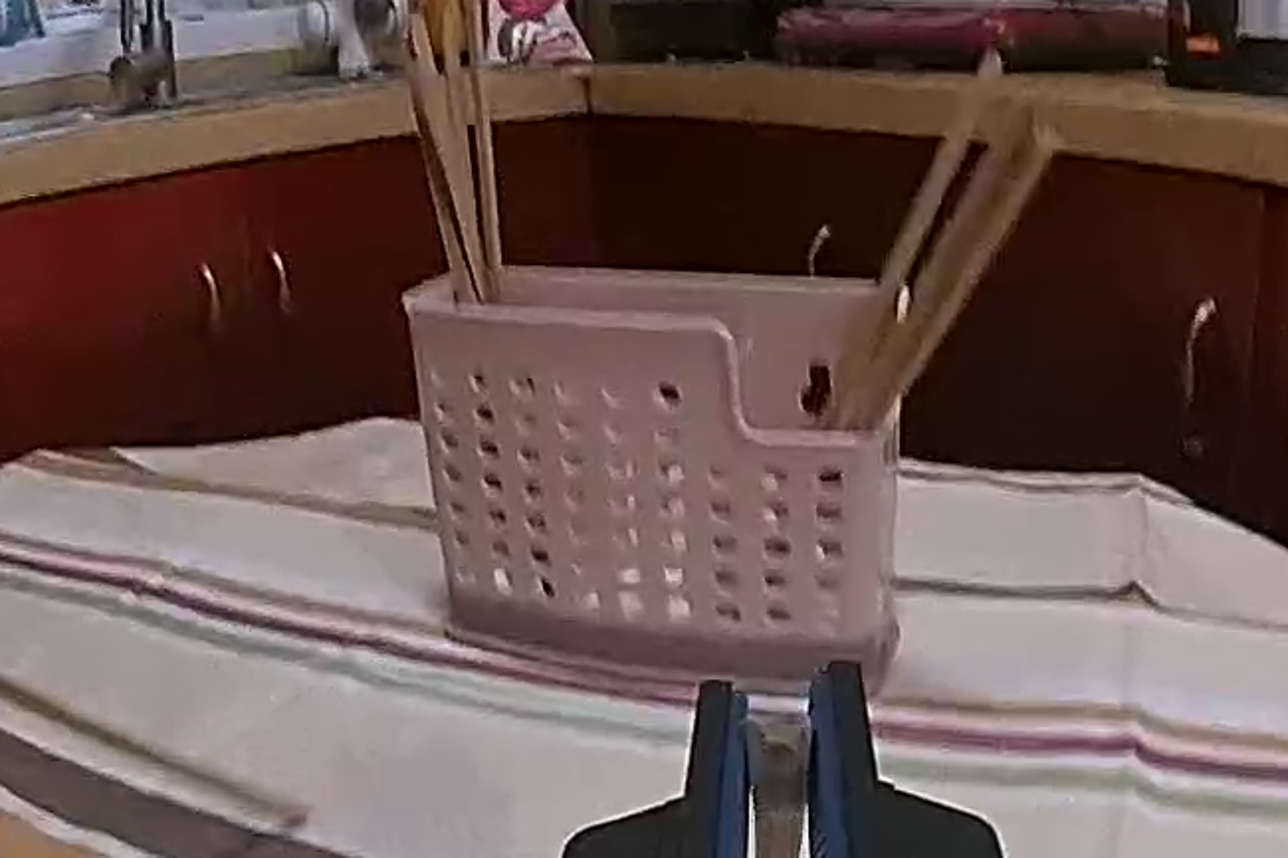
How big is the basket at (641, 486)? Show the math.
Actual size ≈ 15.6 cm
Edge pixels: (650, 274), (650, 670)
Apparent size = 670 - 274 = 396 px
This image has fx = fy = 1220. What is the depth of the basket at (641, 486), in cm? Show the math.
Depth = focal length * actual size / apparent size = 1220 * 15.6 / 396 = 48.1 cm
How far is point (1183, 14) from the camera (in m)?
0.875
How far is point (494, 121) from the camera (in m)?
1.129
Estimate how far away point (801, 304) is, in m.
0.466
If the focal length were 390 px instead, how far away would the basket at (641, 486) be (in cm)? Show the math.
Depth = focal length * actual size / apparent size = 390 * 15.6 / 396 = 15.4 cm
